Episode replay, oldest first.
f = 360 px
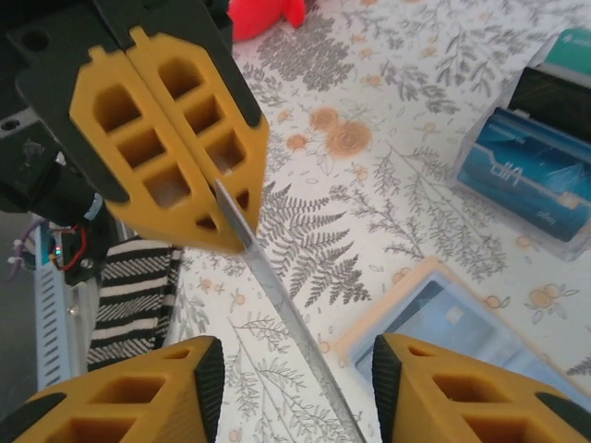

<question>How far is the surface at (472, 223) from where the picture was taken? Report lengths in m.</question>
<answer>About 0.289 meters</answer>
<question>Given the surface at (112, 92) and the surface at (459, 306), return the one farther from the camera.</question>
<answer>The surface at (459, 306)</answer>
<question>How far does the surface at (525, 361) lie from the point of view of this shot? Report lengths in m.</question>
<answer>About 0.228 meters</answer>
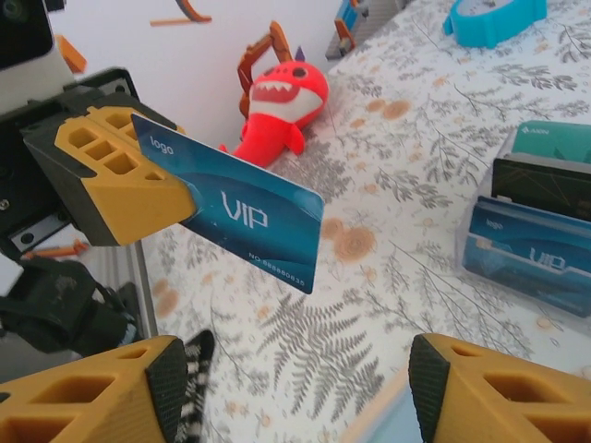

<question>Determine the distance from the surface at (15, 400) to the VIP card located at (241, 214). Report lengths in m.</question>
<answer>About 0.088 meters</answer>
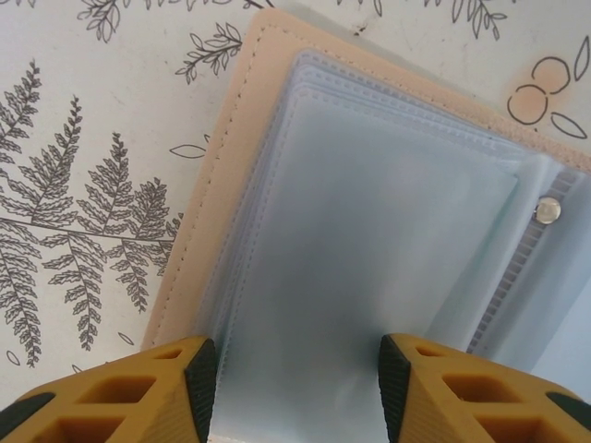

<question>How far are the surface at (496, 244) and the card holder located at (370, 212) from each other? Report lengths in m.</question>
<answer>About 0.031 meters</answer>
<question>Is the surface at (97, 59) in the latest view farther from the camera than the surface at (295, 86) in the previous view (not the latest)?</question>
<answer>No</answer>
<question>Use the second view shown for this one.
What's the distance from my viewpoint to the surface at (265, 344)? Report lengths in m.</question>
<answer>About 0.365 meters</answer>
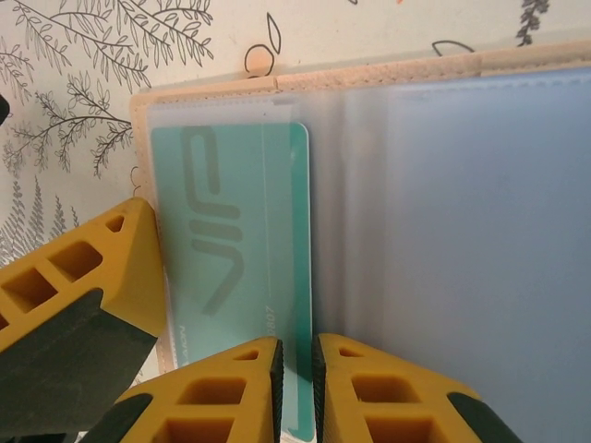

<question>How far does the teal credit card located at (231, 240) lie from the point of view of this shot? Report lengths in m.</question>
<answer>About 0.103 meters</answer>
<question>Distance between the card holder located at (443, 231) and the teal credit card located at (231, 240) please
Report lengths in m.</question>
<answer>About 0.057 meters</answer>
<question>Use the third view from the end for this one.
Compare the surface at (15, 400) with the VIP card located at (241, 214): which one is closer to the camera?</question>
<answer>The surface at (15, 400)</answer>
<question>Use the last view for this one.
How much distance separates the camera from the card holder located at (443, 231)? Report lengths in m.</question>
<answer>About 0.072 meters</answer>
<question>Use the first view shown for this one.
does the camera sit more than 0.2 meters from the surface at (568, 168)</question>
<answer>Yes</answer>
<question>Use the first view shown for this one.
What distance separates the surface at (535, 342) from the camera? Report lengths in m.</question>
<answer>About 0.240 meters</answer>
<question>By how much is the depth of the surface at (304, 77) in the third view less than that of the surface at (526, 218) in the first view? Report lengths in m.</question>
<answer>0.184 meters</answer>
